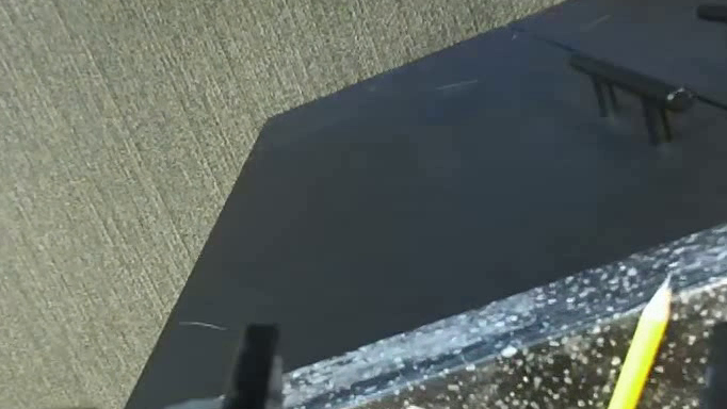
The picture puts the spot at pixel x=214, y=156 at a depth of 1127 mm.
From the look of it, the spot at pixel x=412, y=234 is 402 mm from the camera.
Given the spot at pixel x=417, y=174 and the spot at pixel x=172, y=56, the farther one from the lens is the spot at pixel x=172, y=56.
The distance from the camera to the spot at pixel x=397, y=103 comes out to 770 mm.
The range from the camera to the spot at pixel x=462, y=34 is 1078 mm.
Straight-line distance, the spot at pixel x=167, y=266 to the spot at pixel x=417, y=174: 756 mm.
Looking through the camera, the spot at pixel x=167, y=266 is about 1177 mm away.
